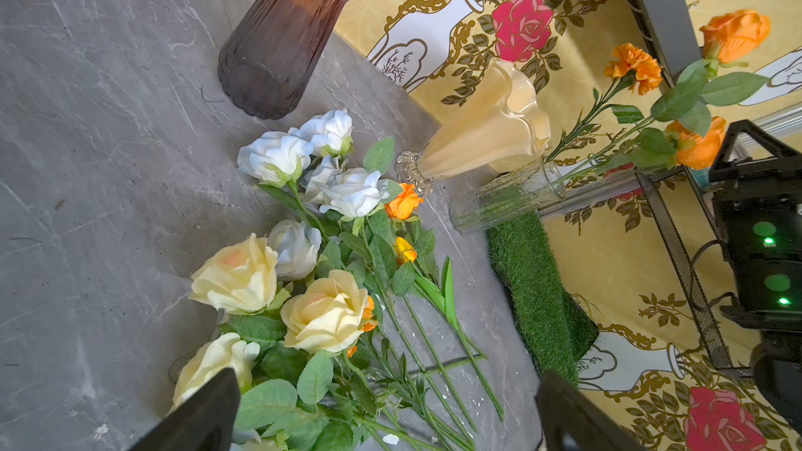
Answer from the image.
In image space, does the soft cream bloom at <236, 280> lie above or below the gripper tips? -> above
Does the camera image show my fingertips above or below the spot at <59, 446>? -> above
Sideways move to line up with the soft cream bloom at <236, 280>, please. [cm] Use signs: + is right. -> -11.4
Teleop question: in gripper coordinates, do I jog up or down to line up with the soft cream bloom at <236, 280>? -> down
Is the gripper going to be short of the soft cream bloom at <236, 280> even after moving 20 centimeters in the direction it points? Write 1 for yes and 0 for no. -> 0
